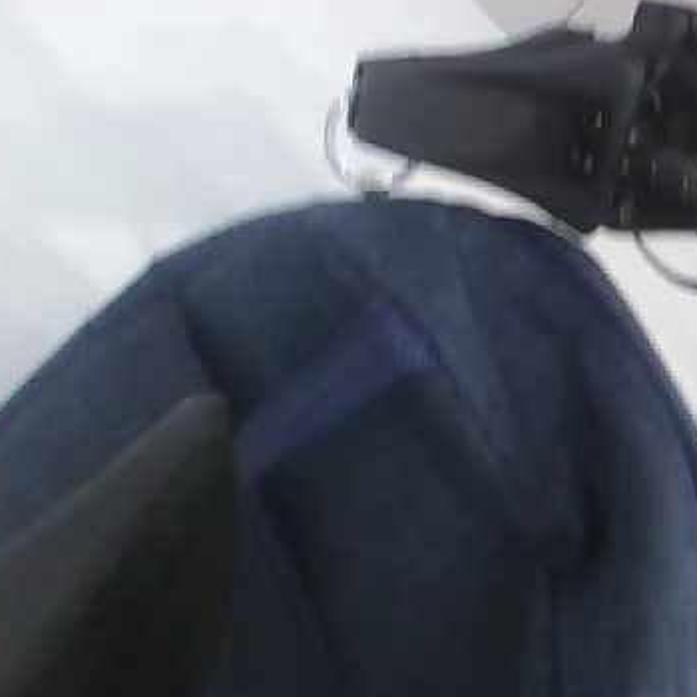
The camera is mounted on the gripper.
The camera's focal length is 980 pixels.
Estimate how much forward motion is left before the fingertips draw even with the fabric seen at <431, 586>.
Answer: Around 1.5 in
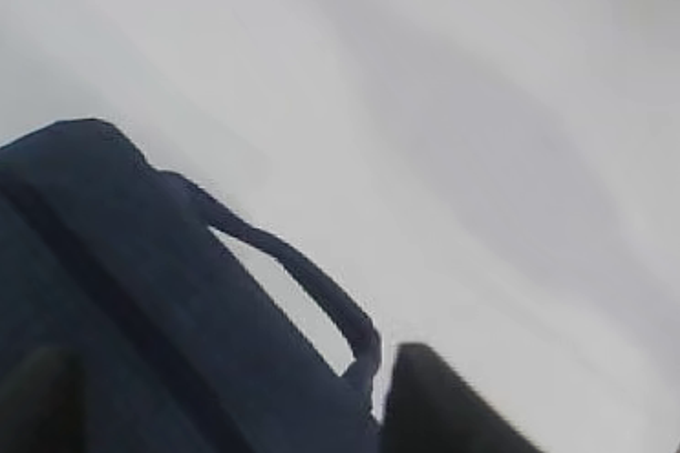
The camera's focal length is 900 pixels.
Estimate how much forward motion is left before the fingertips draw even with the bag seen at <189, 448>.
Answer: Around 5.7 in
